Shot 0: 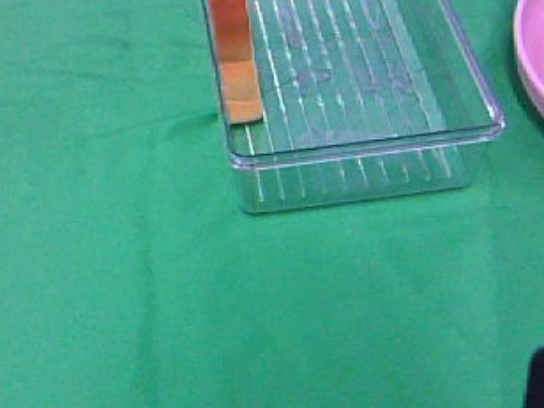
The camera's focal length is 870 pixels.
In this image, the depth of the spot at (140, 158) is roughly 0.471 metres.
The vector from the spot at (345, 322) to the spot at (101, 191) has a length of 0.147 metres.
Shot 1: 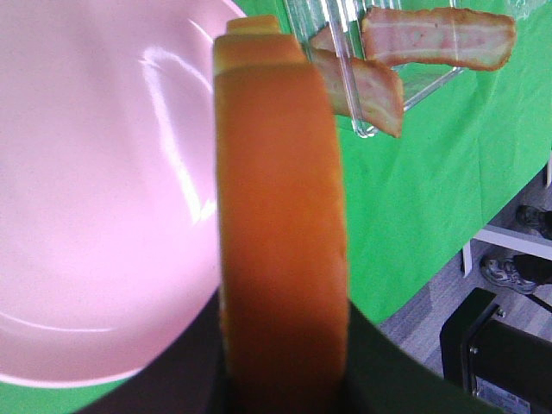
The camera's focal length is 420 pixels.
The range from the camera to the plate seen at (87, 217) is 0.218 metres.
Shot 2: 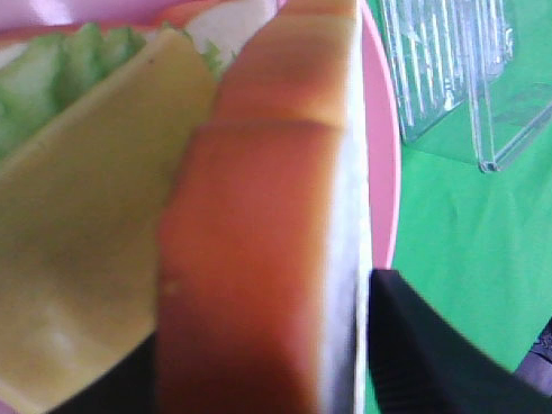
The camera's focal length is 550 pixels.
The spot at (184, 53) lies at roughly 0.135 metres from the camera.
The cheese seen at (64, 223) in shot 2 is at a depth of 0.124 metres.
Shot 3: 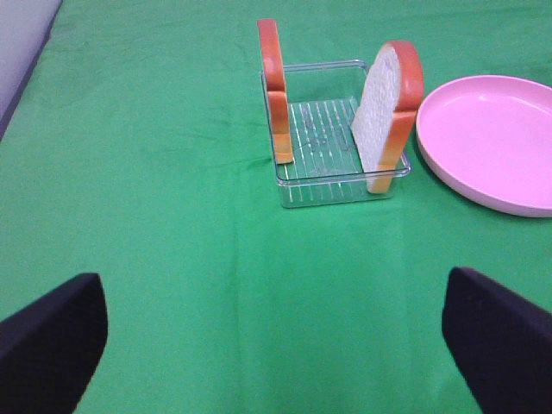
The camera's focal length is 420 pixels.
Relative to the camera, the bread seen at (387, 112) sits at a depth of 0.392 metres.
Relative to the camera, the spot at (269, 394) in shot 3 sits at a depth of 0.332 metres.
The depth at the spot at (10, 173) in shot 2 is 0.115 metres.
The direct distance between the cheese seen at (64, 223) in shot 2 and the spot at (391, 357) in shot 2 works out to 0.074 metres.
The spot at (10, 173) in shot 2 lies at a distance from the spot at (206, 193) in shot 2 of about 0.071 metres.
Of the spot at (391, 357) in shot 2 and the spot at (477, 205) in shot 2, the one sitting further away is the spot at (477, 205) in shot 2.
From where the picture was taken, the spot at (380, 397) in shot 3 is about 0.330 metres away.
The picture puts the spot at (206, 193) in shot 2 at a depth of 0.061 metres.
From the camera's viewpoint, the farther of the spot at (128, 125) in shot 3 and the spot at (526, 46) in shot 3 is the spot at (526, 46) in shot 3.
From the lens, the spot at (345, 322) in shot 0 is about 0.408 metres away.
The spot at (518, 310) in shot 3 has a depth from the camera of 0.092 metres.
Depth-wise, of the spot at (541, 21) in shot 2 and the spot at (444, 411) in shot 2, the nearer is the spot at (444, 411) in shot 2.
